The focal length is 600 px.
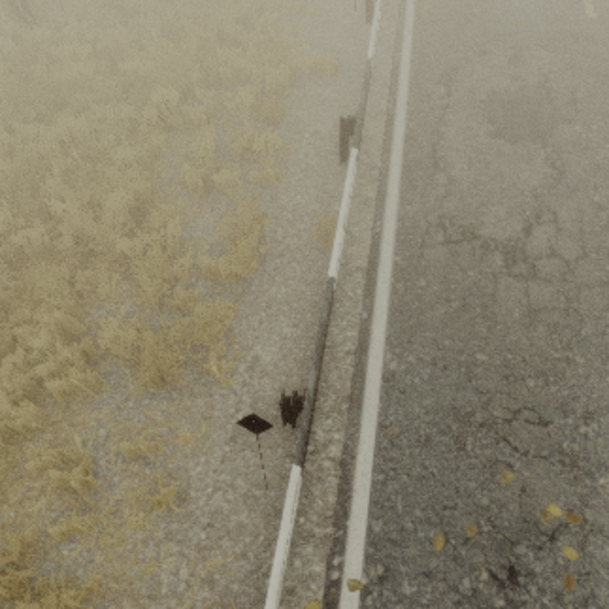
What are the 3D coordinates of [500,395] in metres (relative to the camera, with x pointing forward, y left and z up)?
(6.48, -2.17, -1.03)

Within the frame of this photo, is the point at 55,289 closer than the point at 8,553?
No

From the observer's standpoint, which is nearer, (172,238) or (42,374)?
(42,374)

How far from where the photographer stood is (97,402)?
6.93 meters

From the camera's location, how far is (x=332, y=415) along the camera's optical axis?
6607mm

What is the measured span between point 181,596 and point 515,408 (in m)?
3.91

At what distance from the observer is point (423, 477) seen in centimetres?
585

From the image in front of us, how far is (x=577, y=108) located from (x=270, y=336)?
22.4 feet

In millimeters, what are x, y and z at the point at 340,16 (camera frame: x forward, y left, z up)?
(13798, -807, 5958)

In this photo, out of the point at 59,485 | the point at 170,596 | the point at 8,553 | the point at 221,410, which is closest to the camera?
the point at 170,596

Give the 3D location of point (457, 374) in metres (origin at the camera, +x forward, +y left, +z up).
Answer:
(6.72, -1.74, -0.83)

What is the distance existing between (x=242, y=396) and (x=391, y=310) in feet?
7.04

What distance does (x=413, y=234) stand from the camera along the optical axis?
8.50 m

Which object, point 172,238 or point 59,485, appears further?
point 172,238

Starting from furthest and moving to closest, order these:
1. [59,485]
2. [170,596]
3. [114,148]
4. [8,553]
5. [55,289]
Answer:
[114,148]
[55,289]
[59,485]
[8,553]
[170,596]

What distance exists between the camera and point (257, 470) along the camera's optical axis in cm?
621

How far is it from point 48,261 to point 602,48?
10.5m

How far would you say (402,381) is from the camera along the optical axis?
6.73m

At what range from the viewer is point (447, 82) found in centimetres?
1131

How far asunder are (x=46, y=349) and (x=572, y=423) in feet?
20.4

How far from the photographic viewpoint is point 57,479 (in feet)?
19.9

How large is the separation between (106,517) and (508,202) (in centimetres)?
673

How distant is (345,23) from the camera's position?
13541 mm
